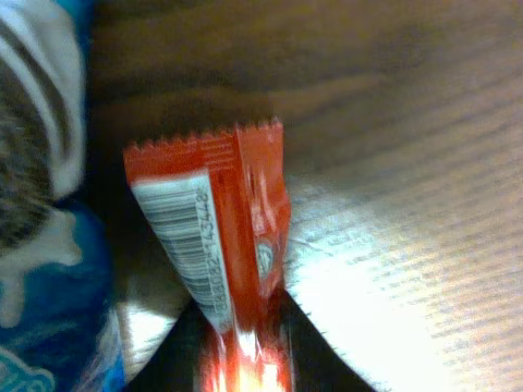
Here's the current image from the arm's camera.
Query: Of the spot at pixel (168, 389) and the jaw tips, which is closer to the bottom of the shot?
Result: the spot at pixel (168, 389)
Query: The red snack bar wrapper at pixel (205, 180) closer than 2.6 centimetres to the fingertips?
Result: nope
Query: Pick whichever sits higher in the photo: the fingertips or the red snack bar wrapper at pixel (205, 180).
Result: the red snack bar wrapper at pixel (205, 180)
